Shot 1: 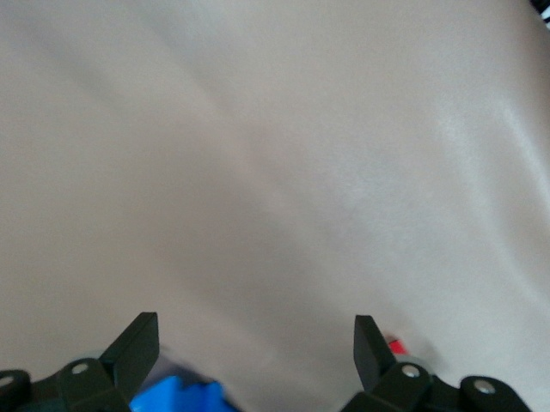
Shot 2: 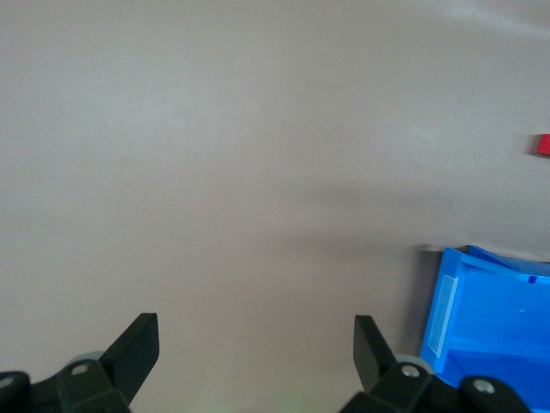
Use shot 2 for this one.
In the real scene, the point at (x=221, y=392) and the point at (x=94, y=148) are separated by 53.3 cm, point to point.
